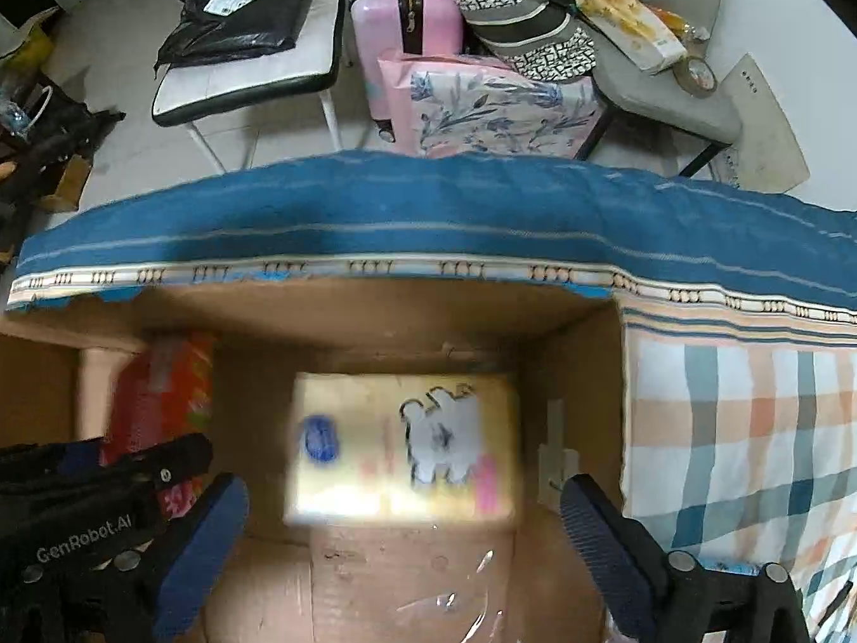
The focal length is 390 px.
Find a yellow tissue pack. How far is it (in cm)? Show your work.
Position in the image: (385, 449)
Edges: (292, 449), (517, 450)
Apparent span = √((517 - 292)² + (450 - 449)²) = 225 px
Real span ≈ 12.4 cm
Depth = focal length · real span / apparent span = 390 · 12.4 / 225 = 21.5 cm
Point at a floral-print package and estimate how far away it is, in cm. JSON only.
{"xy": [463, 103], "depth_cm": 68.5}
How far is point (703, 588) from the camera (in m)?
0.05
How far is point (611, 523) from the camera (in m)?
0.08
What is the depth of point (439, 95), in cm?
66.5
